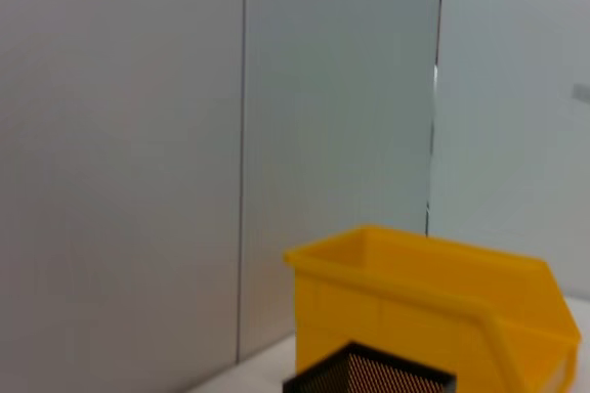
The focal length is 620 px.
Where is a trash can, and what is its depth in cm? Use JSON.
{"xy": [430, 310], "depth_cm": 46.5}
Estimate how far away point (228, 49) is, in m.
0.547
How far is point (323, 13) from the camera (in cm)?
66.0
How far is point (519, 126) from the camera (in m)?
0.852
